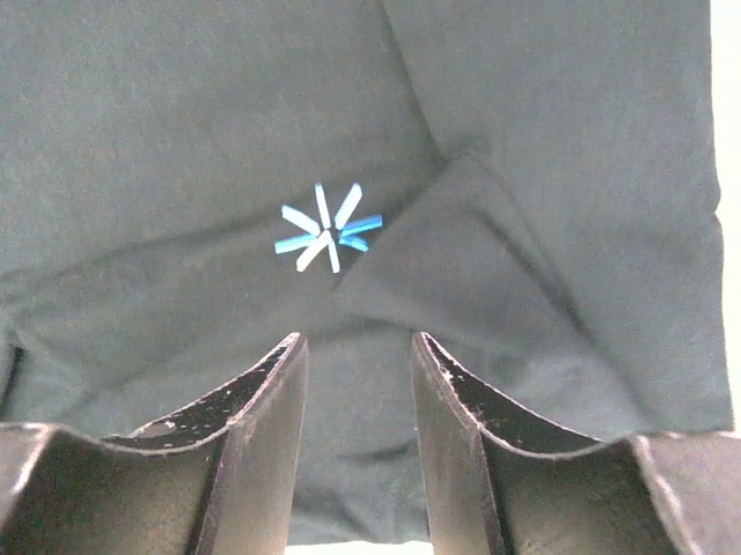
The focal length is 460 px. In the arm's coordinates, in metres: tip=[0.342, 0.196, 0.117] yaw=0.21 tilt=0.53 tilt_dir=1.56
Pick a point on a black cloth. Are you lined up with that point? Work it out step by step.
Black cloth: pixel (526, 141)
Spot straight below the gripper: (338, 255)
Offset right in the picture ~ 0.094 m
Offset up in the picture ~ 0.058 m
Picture right, in the arm's axes = (cos(yaw), sin(yaw)) = (cos(0.21), sin(0.21)) = (0.978, 0.208)
Picture up, in the arm's axes = (-sin(yaw), cos(yaw)) = (-0.208, 0.978)
Move = offset right * picture right + offset up * picture up = 0.094 * (0.978, 0.208) + 0.058 * (-0.208, 0.978) = (0.080, 0.076) m
New position = tip + move = (0.342, 0.196) + (0.080, 0.076) = (0.422, 0.272) m
Distance to move = sqrt(0.080**2 + 0.076**2) = 0.110 m
Lined up (within 0.02 m)? 0.110 >= 0.02, so no
